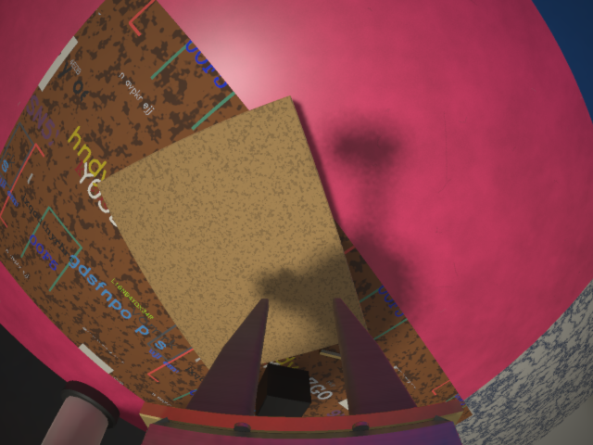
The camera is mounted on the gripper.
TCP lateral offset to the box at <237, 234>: Left 3.9cm.
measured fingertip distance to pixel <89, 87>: 21.1cm.
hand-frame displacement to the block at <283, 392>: Left 1.4cm, down 13.2cm and forward 4.4cm.
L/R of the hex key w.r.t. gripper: Right.
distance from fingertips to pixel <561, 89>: 29.0cm.
